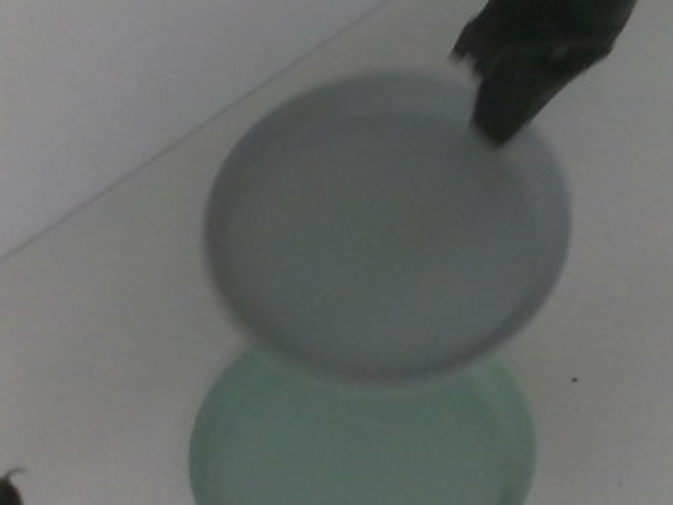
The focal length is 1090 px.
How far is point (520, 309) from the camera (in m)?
0.520
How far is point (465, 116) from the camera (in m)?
0.557
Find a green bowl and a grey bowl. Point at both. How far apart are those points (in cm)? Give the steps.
Green bowl: at (364, 498), depth ≈ 58.3 cm
Grey bowl: at (385, 232), depth ≈ 54.5 cm
Gap in the image plane ≈ 14.2 cm
Depth gap = 58.3 - 54.5 = 3.8 cm
Total distance = sqrt(gap in the image plane^2 + depth gap^2) = sqrt(14.2^2 + 3.8^2) = 14.7 cm
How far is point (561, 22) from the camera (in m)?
0.486
